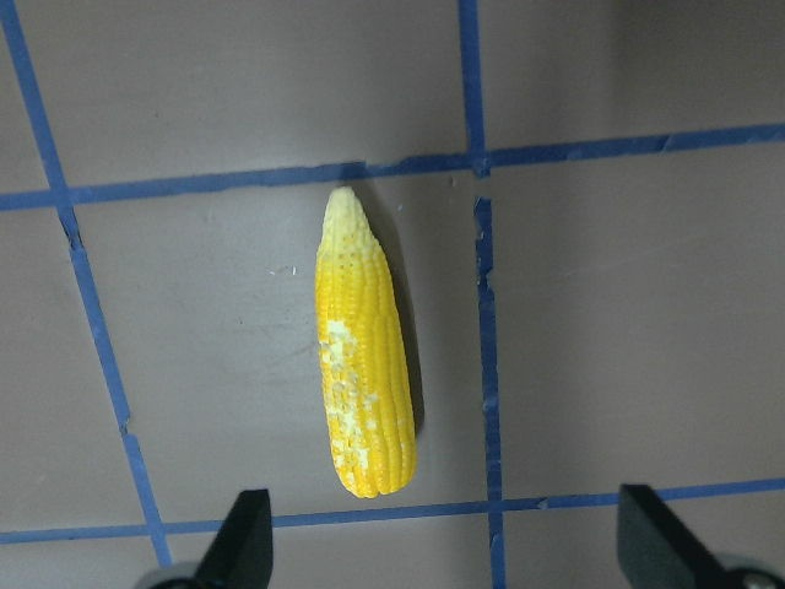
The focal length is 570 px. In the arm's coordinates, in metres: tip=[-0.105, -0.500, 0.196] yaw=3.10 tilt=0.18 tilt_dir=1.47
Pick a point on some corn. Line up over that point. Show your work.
Corn: at (369, 414)
Where the gripper would land: (420, 301)
Gap right in the image ≈ -0.031 m
Gap up in the image ≈ -0.050 m
Image right, in the arm's axes = (cos(yaw), sin(yaw)) = (cos(3.10), sin(3.10)) = (-0.999, 0.042)
Image up, in the arm's axes = (-sin(yaw), cos(yaw)) = (-0.042, -0.999)
Move = gap right · image right + gap up · image up = -0.031 · (-0.999, 0.042) + (-0.050) · (-0.042, -0.999) = (0.033, 0.049) m
Target = tip + move = (-0.105, -0.500) + (0.033, 0.049) = (-0.072, -0.451) m
Distance to move = √(0.033² + 0.049²) = 0.059 m
Lined up already (within 0.02 m)? 0.059 ≥ 0.02, so no
